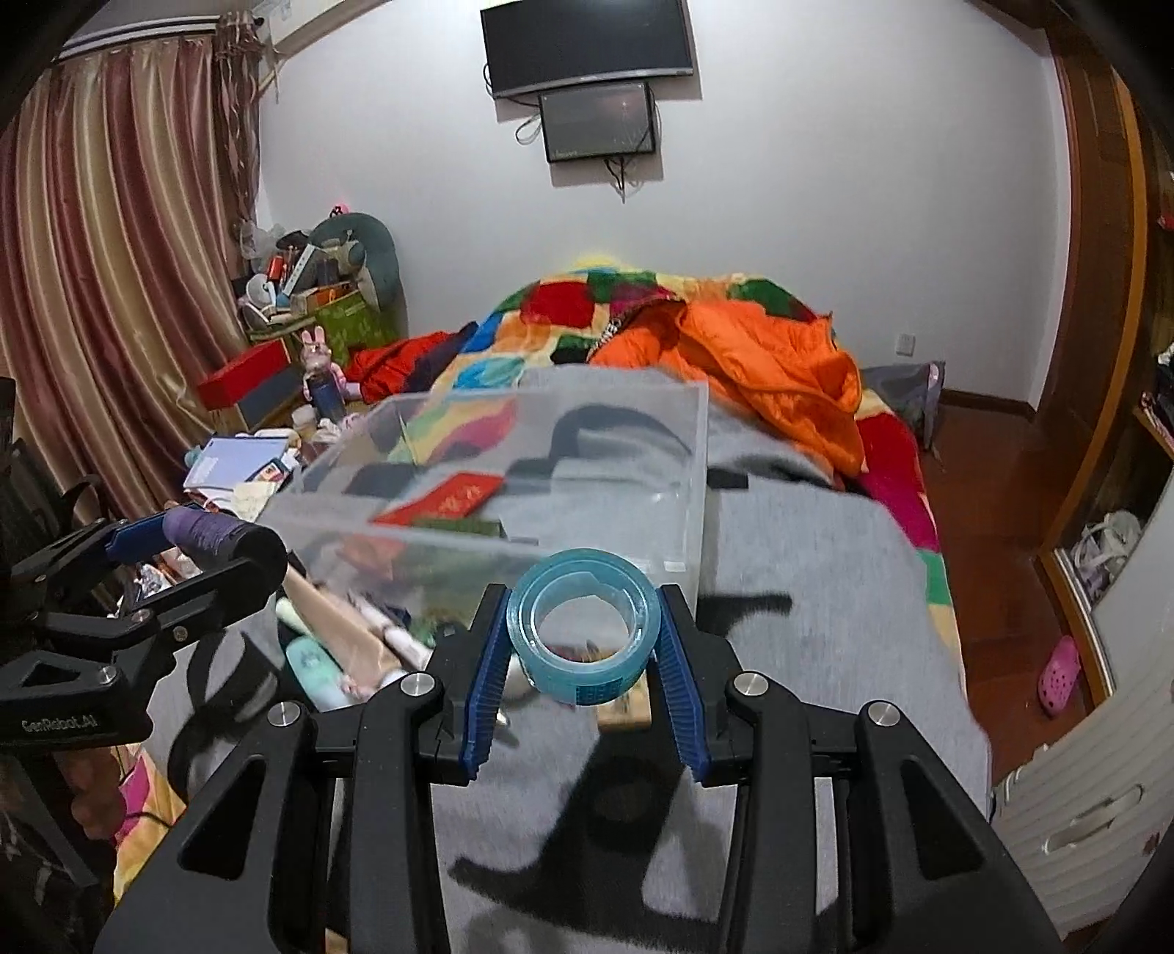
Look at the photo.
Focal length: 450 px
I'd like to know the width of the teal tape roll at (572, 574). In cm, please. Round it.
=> about 4 centimetres
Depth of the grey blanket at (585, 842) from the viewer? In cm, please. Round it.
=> about 14 centimetres
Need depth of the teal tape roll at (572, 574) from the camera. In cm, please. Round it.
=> about 12 centimetres
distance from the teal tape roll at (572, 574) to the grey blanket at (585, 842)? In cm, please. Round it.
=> about 12 centimetres
